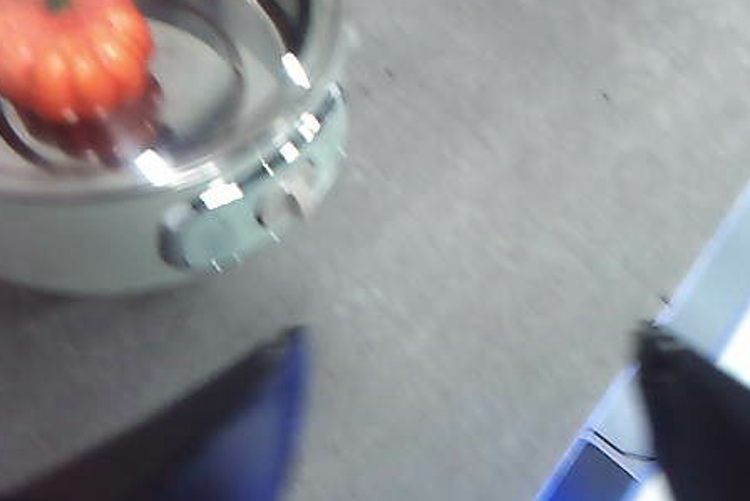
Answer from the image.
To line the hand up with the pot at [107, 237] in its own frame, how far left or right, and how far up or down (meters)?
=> 0.164 m to the left, 0.067 m down
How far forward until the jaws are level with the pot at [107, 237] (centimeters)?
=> 20.2 cm
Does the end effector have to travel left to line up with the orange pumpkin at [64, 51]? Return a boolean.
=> True
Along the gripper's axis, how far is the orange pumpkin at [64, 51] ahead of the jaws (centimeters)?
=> 26.7 cm
